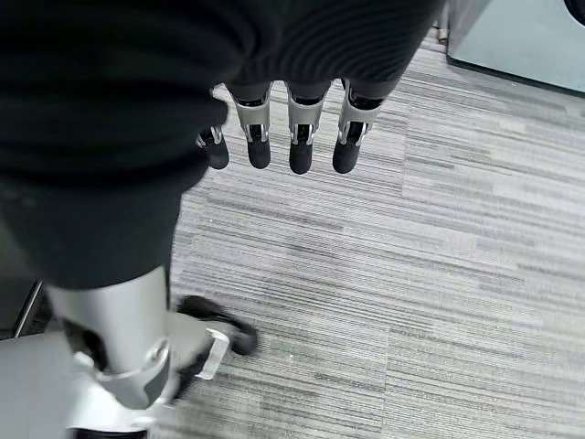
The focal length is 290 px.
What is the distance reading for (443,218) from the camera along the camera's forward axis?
69.0 centimetres

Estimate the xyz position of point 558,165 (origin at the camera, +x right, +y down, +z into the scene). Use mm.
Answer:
(752, -183, 770)

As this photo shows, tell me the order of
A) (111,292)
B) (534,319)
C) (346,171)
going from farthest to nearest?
(534,319) → (346,171) → (111,292)

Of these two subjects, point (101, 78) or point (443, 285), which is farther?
point (443, 285)

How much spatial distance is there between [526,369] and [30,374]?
2.570 feet

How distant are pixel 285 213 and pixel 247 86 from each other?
22.57 inches

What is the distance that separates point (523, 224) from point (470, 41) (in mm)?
540

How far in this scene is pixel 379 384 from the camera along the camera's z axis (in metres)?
0.555

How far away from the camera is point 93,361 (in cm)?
8.7

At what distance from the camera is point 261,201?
68.2 cm

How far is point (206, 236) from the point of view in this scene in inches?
25.40

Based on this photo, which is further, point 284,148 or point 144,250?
point 284,148

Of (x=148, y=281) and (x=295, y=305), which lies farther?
(x=295, y=305)

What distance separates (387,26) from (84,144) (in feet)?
0.212

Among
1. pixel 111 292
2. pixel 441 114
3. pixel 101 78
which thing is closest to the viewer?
pixel 101 78

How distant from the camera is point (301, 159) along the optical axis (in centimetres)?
18.5

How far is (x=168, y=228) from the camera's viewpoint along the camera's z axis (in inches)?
2.90

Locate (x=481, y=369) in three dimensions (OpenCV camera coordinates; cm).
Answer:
(40.1, 27.0, 57.2)

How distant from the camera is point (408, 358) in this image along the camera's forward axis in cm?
57.4

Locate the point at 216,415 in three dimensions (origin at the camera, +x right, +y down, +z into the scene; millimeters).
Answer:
(-114, 333, 530)

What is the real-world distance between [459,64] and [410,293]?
74.9 cm

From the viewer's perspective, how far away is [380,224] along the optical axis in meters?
0.676

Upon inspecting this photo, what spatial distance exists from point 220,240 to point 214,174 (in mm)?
174
